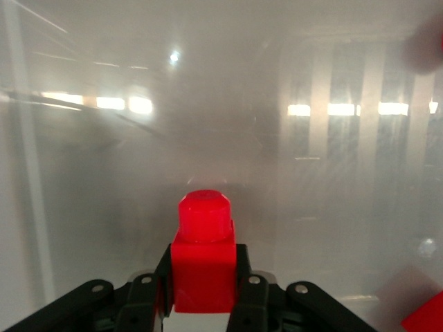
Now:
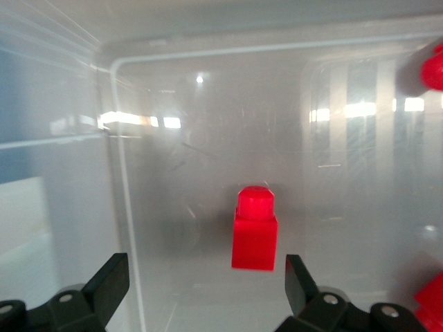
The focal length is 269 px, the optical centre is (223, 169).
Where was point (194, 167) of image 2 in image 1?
[145, 155]
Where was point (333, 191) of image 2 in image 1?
[312, 193]
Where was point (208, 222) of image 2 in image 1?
[159, 224]
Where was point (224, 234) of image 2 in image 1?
hidden
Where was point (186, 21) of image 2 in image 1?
out of view
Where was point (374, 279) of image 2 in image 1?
[354, 299]
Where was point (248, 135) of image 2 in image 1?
[213, 119]
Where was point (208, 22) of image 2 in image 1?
out of view
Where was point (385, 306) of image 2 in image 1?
on the gripper
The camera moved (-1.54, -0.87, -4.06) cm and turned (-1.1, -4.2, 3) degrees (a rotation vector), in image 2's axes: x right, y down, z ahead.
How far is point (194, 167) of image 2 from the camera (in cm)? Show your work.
Match in image 1: (145, 155)
Lens distortion: small
Corrected for the turn = (145, 155) rotated by (1.1, 4.2, -3) degrees = (165, 154)
Disparity in x = 165 - 194 = -29 px
Pixels from centre = 165 - 223 = -58 px
Depth = (focal length * move right - pixels from centre * move ahead) / disparity = (269 * (-1.54) - (-58) * (-4.06)) / (-29) = (-414.26 - 235.48) / (-29) = -649.74 / (-29) = 22.4 cm
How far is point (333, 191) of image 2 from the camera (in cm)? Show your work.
Match in image 1: (312, 193)
Lens distortion: small
Corrected for the turn = (312, 193) rotated by (1.1, 4.2, -3) degrees = (335, 183)
Disparity in y = 183 - 191 = -8 px, too small to triangulate
Depth by eye ~ 21.8 cm
